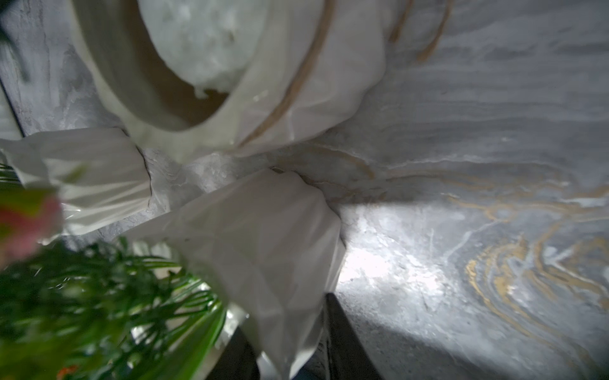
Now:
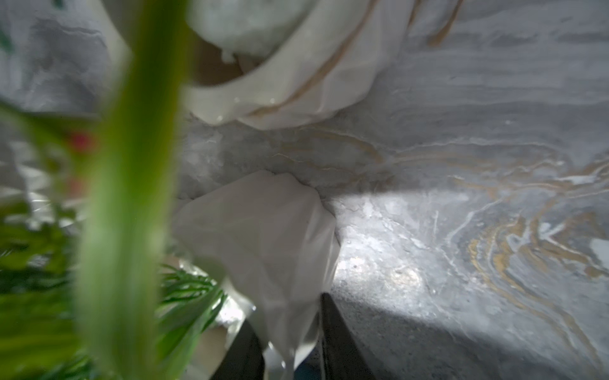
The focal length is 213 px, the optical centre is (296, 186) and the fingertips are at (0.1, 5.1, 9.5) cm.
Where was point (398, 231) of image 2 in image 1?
[393, 247]
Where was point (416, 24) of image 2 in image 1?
[402, 40]
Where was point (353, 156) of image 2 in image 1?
[346, 171]
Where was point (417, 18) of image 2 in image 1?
[403, 34]
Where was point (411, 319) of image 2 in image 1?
[409, 337]
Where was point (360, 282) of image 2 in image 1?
[358, 296]
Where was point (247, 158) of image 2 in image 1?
[246, 171]
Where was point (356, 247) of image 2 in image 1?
[352, 261]
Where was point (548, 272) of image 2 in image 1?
[556, 300]
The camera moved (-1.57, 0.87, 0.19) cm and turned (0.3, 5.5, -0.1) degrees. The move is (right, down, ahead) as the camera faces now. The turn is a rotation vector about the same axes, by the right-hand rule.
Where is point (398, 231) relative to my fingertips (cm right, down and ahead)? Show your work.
Match in image 1: (393, 247)
Lens distortion: small
With the camera's turn undone = (393, 247) rotated by (-0.3, -5.5, 0.1) degrees = (369, 246)
Disparity in x = 369 − 398 = -29 px
Pixels from centre = 369 − 296 = 73 px
Depth = (focal length × move right − pixels from centre × move ahead) / disparity = (213 × (-1.57) − 73 × 0.19) / (-29) = (-334.41 − 13.87) / (-29) = -348.28 / (-29) = 12.0 cm
Right of the camera = (x − centre x) × depth / focal length = (398 − 296) × 12.0 / 213 = 5.7 cm
Down from the camera = (y − centre y) × depth / focal length = (231 − 186) × 12.0 / 213 = 2.5 cm
Offset = (right, down, depth) − fingertips = (5.7, 2.5, 12.0) − (0.1, 5.1, 9.5) = (5.6, -2.6, 2.5) cm
Is that point where the fingertips would close? no
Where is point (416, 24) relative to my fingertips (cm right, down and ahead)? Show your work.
Match in image 1: (402, 40)
Lens distortion: small
With the camera's turn undone = (402, 40) rotated by (-0.3, -5.5, 0.1) degrees = (378, 48)
Disparity in x = 378 − 416 = -38 px
Pixels from centre = 378 − 296 = 82 px
Depth = (focal length × move right − pixels from centre × move ahead) / disparity = (213 × (-1.57) − 82 × 0.19) / (-38) = (-334.41 − 15.58) / (-38) = -349.99 / (-38) = 9.2 cm
Right of the camera ≈ 5.2 cm
Down from the camera ≈ -6.6 cm
Offset = (right, down, depth) − fingertips = (5.2, -6.6, 9.2) − (0.1, 5.1, 9.5) = (5.1, -11.7, -0.3) cm
Is that point where the fingertips would close? no
